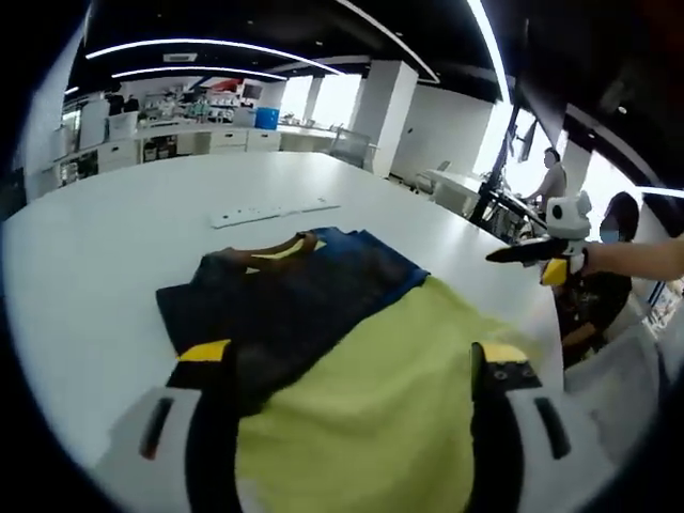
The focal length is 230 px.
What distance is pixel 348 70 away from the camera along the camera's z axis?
447.2 cm

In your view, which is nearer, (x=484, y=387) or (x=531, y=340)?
(x=484, y=387)

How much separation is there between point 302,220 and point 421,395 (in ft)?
1.117

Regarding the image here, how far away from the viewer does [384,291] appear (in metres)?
0.278

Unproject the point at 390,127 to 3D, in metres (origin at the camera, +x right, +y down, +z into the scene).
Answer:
(0.790, -2.485, 4.070)

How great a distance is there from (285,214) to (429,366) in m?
0.346

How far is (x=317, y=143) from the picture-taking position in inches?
115.26

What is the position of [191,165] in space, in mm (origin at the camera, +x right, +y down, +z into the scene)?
(-520, -273, 555)

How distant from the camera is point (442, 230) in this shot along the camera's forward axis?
56.5 centimetres

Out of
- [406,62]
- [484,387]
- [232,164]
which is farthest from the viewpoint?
[406,62]

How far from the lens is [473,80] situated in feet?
10.295

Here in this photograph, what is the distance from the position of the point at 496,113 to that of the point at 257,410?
17.809ft

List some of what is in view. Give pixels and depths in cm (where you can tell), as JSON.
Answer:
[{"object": "yellow-green template sheet", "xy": [373, 395], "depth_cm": 15.4}, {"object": "white table", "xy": [97, 257]}, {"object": "white power strip", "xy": [274, 213], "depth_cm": 39.6}, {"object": "folded dark navy garment", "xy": [281, 293], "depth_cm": 22.7}]

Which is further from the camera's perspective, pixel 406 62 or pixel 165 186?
pixel 406 62

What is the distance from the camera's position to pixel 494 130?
3550mm

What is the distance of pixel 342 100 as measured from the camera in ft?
15.808

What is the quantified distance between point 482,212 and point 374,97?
4.147 meters

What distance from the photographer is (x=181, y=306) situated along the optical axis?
166 mm
